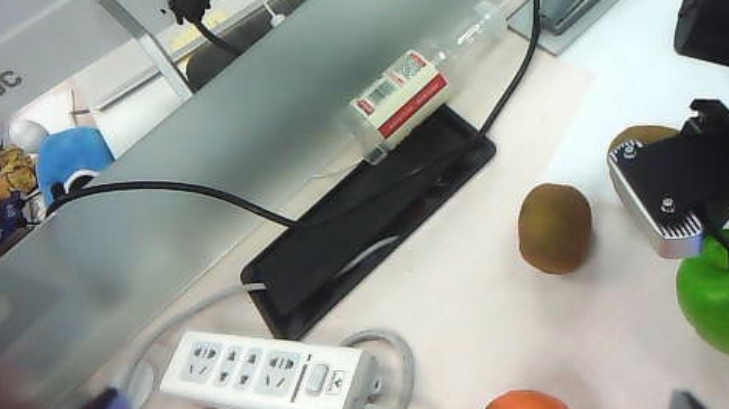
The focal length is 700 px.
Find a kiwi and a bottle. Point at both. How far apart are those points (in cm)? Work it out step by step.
Kiwi: at (554, 214), depth ≈ 53.8 cm
Bottle: at (427, 72), depth ≈ 68.5 cm
Gap across the image ≈ 15.9 cm
Depth gap = 68.5 − 53.8 = 14.7 cm
Straight-line distance = √(gap across the image² + depth gap²) = √(15.9² + 14.7²) = 21.7 cm
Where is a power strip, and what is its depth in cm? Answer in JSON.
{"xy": [261, 377], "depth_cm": 56.9}
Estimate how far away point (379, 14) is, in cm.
68.8
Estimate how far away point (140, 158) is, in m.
0.612
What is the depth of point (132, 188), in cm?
59.9
